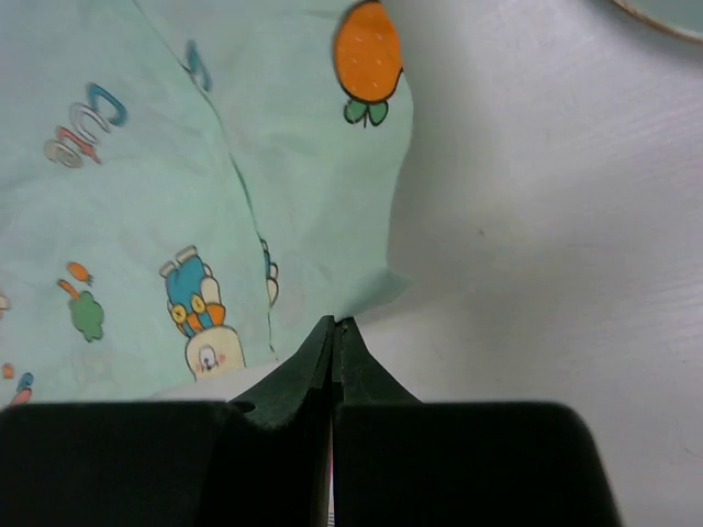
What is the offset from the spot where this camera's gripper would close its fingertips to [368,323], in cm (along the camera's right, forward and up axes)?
(1.5, 13.0, -1.7)

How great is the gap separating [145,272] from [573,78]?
11.34 inches

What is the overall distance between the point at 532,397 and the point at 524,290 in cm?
6.5

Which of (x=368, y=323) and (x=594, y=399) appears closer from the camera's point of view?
(x=594, y=399)

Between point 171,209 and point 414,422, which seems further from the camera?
point 171,209

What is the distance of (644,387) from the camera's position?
0.693ft

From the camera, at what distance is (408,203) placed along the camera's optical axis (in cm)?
23.8

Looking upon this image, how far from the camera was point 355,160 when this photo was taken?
0.690 feet

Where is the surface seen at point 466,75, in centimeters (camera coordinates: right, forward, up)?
(5.3, 20.3, 9.0)

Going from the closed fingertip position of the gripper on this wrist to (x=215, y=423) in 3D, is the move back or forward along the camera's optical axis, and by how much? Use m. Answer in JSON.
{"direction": "back", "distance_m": 0.116}

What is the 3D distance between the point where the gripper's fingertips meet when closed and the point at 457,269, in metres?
0.109

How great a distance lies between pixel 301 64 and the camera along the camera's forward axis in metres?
0.210

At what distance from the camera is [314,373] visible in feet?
0.305

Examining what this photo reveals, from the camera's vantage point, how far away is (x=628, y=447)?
0.737ft

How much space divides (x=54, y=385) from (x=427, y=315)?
34.5 cm

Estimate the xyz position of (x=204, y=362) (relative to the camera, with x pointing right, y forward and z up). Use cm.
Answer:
(-10.8, 31.5, -7.0)

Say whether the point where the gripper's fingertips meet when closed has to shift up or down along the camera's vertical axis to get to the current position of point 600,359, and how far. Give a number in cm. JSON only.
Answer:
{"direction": "down", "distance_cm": 2.8}

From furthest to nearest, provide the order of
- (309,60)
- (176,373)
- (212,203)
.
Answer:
(176,373), (212,203), (309,60)

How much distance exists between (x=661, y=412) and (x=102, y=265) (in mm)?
368

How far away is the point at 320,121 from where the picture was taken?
214mm

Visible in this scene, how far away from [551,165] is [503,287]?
66 mm

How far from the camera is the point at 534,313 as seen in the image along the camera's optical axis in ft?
0.739

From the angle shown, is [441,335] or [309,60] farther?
[441,335]

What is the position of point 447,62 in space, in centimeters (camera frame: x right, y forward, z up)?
(4.5, 20.5, 9.7)

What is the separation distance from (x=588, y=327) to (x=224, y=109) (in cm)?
22.3

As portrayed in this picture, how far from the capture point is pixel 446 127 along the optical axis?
215 mm

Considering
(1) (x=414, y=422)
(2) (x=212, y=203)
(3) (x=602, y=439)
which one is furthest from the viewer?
(2) (x=212, y=203)
